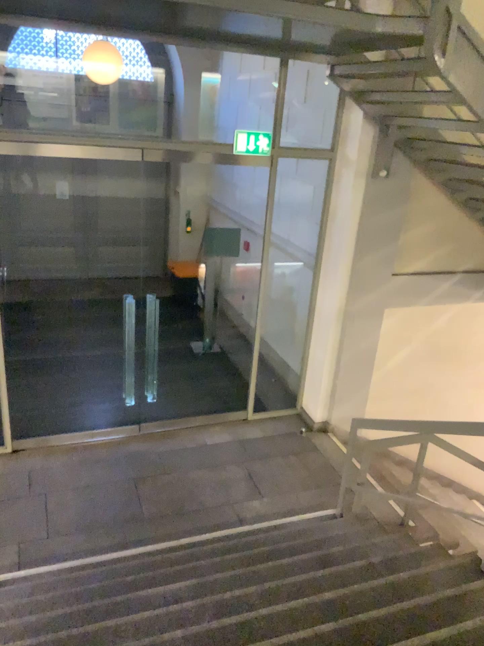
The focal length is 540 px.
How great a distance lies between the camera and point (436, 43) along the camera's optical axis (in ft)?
10.5

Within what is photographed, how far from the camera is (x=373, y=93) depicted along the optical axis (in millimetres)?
4391

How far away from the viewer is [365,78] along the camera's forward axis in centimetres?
420

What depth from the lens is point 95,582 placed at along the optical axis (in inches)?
131

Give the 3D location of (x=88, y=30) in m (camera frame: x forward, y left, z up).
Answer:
(3.77, 1.07, 1.99)

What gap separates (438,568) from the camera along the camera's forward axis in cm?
306

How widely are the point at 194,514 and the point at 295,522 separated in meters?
0.88

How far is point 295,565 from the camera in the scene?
327cm

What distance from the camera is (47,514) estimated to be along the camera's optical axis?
448cm

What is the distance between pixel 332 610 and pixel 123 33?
3.86 metres

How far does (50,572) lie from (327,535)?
1.91m

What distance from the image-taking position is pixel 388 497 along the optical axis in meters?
4.73

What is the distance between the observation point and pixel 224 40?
4.03 m

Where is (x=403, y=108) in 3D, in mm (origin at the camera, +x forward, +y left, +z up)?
(4414, -1327, 1694)

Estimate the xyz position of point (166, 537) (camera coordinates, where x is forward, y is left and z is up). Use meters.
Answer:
(4.17, 0.58, -1.71)
